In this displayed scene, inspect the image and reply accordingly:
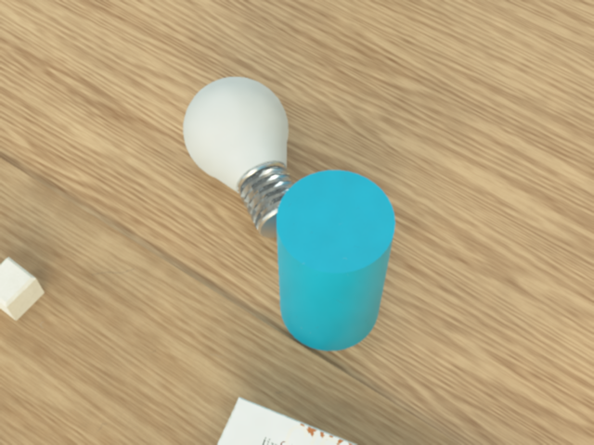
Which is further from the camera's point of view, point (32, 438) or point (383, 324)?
point (383, 324)

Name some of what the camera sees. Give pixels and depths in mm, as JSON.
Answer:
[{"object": "cylinder", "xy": [332, 258], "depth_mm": 335}, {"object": "cube", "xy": [17, 288], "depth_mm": 394}]

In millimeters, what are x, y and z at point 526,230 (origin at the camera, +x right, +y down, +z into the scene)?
(112, 4, 431)

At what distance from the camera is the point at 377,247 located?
0.337 meters

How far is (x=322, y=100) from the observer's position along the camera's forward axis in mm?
470

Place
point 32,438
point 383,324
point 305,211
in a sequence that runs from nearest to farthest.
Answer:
point 305,211 → point 32,438 → point 383,324

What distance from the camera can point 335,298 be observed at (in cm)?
35.2

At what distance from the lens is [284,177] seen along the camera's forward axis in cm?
40.7

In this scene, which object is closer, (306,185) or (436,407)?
(306,185)

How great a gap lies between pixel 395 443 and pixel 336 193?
113 millimetres

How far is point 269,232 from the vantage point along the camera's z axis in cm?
40.6

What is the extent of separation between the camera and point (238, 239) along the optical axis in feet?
1.408

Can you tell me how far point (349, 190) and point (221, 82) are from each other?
0.340ft

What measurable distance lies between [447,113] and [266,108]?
108mm

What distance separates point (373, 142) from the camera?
0.457 metres

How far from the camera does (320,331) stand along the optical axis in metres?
0.382

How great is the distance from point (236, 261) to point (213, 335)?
4.0cm

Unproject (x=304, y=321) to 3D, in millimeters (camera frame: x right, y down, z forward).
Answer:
(3, 42, 379)
